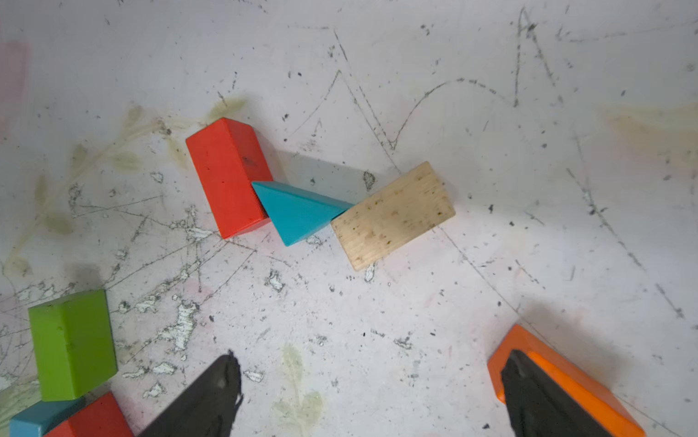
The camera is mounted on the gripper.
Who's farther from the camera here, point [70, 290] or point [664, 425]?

Point [70, 290]

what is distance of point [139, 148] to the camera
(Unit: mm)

Approx. 229mm

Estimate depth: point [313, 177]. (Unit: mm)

Approx. 198mm

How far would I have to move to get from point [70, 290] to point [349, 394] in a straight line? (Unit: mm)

Approx. 228mm

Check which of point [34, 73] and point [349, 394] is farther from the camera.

Point [34, 73]

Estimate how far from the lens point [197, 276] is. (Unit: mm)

Approx. 227mm

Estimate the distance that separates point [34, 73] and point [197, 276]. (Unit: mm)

Approx. 198mm

